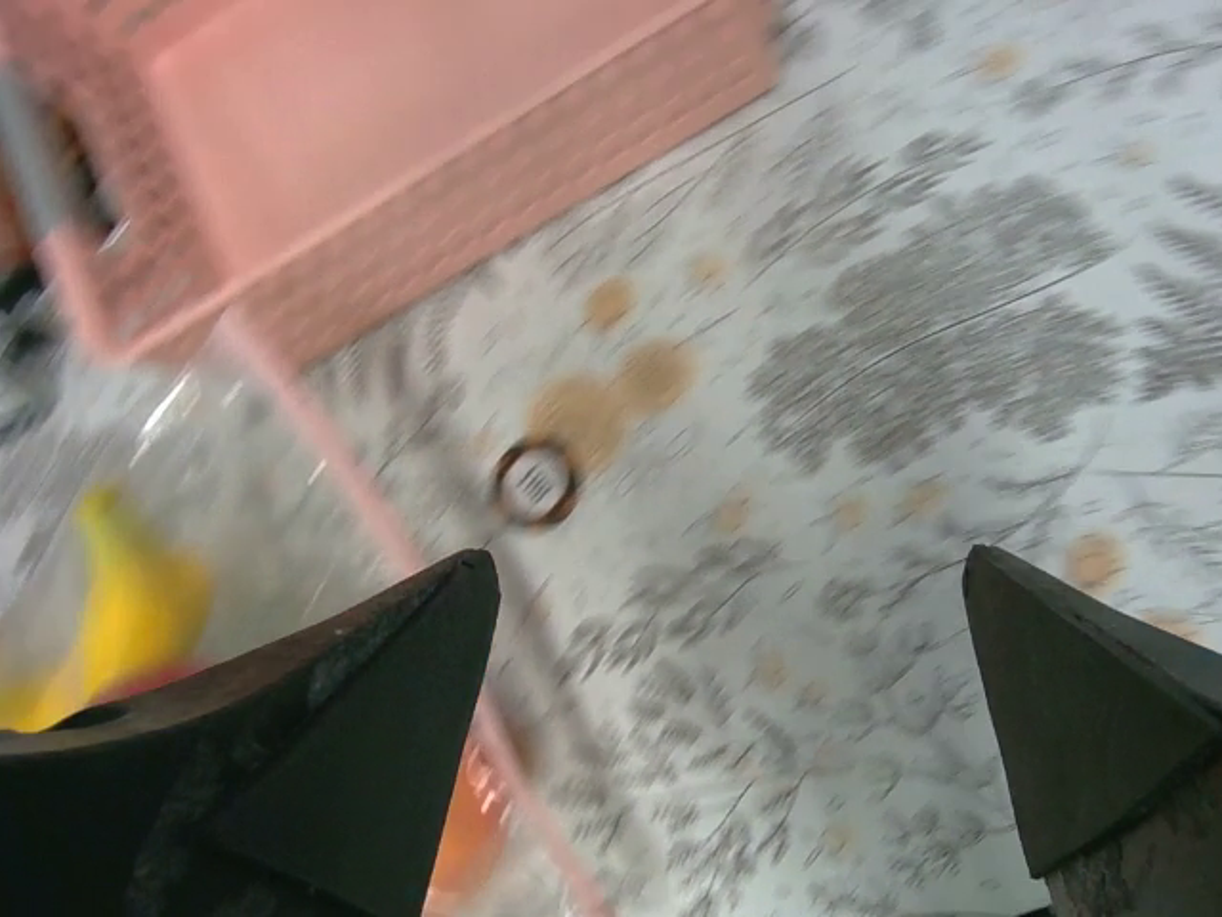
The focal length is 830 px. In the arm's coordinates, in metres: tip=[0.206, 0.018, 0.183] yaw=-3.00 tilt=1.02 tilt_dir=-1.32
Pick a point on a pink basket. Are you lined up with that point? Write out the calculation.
Pink basket: pixel (335, 142)
Going straight down, the gripper lands at: (820, 574)
Offset right in the picture ≈ -0.225 m
Offset up in the picture ≈ 0.205 m
Picture right, in the arm's axes = (cos(yaw), sin(yaw)) = (cos(-3.00), sin(-3.00)) = (-0.990, -0.141)
Picture up, in the arm's axes = (-sin(yaw), cos(yaw)) = (0.141, -0.990)
Move = offset right × picture right + offset up × picture up = -0.225 × (-0.990, -0.141) + 0.205 × (0.141, -0.990) = (0.252, -0.171) m
New position = tip + move = (0.206, 0.018) + (0.252, -0.171) = (0.458, -0.153) m
Distance to move = √(0.252² + (-0.171)²) = 0.305 m
Lined up (within 0.02 m)? 0.305 ≥ 0.02, so no
